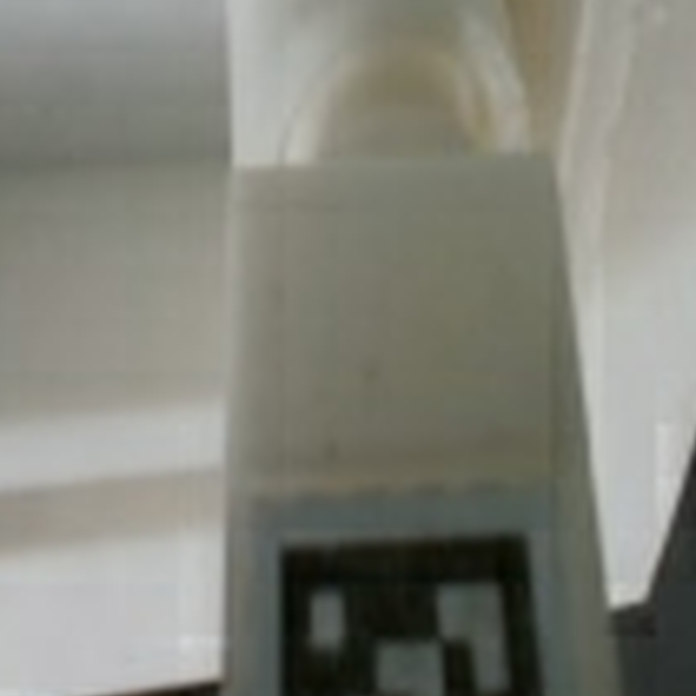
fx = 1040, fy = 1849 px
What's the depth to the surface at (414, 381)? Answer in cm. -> Approximately 8.2 cm
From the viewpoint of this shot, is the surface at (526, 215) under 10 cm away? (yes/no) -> Yes
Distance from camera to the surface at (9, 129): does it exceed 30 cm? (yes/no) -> No
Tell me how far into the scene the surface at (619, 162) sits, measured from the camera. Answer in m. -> Approximately 0.120 m
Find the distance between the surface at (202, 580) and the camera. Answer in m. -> Approximately 0.141 m
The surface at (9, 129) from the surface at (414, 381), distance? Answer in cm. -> Approximately 8.0 cm
